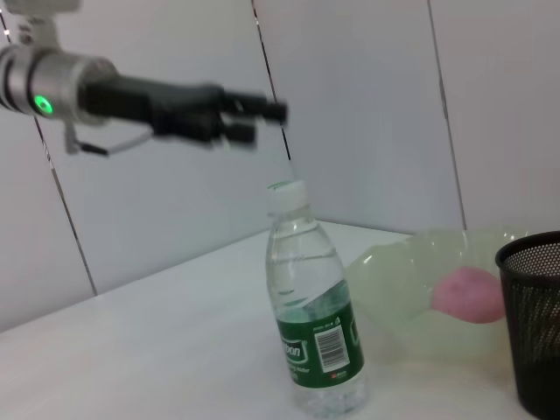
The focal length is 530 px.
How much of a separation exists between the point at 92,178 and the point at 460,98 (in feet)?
1.826

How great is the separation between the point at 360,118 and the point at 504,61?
0.256 metres

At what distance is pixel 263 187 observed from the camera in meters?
0.986

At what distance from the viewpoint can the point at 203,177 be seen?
92.7 centimetres

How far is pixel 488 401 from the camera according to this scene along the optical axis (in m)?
0.377

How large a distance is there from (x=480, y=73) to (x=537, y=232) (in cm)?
19.1

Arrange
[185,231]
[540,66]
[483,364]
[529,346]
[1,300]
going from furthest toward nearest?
1. [185,231]
2. [1,300]
3. [540,66]
4. [483,364]
5. [529,346]

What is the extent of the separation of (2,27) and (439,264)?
2.170ft

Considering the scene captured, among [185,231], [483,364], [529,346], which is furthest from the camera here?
[185,231]

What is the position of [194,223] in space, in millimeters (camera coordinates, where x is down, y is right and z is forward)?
(22, -160, 929)

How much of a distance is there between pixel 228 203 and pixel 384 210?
290 millimetres

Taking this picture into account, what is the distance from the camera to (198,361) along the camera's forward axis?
1.773 feet

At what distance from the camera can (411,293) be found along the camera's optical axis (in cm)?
54.7

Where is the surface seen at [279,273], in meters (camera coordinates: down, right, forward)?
(0.045, -0.005, 0.382)

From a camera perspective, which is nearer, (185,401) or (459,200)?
(185,401)

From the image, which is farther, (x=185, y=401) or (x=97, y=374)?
(x=97, y=374)

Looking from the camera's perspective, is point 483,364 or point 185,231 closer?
point 483,364

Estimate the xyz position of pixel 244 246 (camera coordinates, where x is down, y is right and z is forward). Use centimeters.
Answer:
(6.2, -7.2, 92.9)

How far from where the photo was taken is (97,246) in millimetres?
853

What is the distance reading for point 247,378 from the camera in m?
0.484

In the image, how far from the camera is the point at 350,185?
86.8cm

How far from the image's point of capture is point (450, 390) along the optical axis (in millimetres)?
399

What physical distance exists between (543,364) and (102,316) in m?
0.587
